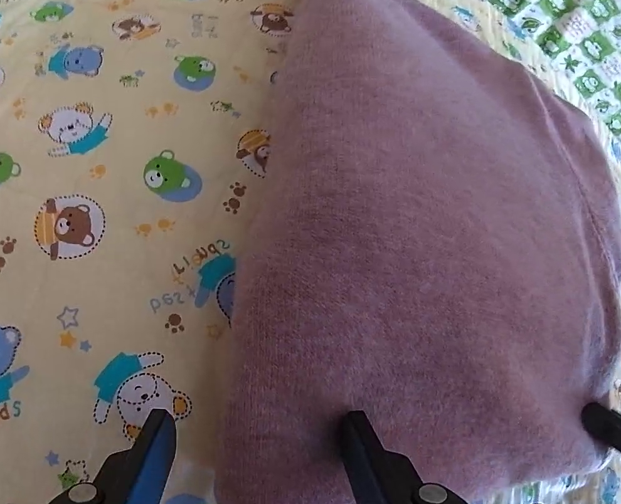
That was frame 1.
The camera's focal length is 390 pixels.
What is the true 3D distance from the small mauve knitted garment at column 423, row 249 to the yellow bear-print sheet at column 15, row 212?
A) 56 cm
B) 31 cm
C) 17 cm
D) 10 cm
C) 17 cm
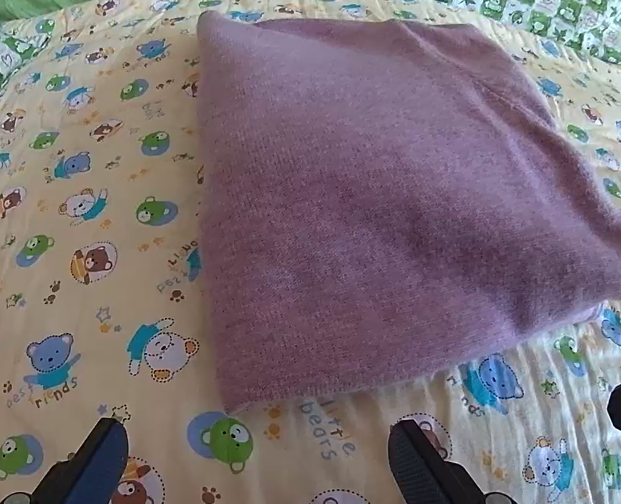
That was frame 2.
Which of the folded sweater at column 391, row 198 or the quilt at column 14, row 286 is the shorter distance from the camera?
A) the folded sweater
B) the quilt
A) the folded sweater
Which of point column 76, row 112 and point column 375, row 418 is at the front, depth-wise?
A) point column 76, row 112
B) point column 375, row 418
B) point column 375, row 418
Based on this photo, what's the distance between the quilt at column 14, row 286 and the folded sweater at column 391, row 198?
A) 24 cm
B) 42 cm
A) 24 cm
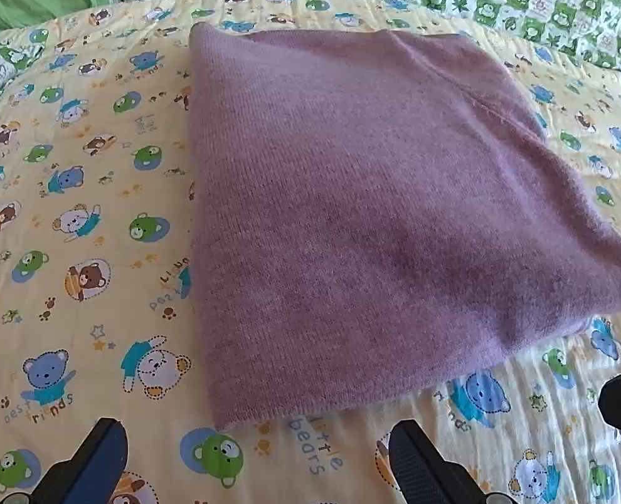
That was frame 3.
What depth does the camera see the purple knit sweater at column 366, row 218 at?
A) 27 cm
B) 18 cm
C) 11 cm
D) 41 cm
B) 18 cm
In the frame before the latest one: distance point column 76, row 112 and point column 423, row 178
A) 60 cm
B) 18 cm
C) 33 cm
C) 33 cm
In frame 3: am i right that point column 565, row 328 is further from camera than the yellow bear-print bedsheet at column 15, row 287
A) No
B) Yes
A) No
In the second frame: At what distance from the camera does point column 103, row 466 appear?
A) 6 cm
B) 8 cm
B) 8 cm
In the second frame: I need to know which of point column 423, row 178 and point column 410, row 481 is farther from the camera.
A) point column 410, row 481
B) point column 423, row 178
B) point column 423, row 178
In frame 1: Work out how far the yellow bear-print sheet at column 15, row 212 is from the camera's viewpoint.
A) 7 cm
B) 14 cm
B) 14 cm
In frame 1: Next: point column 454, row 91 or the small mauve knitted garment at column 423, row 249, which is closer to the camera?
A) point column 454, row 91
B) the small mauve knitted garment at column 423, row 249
B) the small mauve knitted garment at column 423, row 249
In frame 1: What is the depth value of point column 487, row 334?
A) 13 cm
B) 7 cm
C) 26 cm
A) 13 cm
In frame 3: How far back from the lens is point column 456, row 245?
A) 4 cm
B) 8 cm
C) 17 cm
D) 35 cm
C) 17 cm
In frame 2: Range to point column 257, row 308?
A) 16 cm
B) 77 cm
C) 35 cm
A) 16 cm
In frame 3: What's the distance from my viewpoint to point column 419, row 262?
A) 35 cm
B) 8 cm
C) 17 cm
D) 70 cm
C) 17 cm
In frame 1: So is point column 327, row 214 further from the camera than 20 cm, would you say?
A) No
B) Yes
A) No
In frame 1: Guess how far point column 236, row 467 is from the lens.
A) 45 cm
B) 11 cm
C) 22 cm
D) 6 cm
B) 11 cm
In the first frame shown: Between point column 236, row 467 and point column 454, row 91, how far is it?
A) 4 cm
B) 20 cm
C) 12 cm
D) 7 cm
B) 20 cm
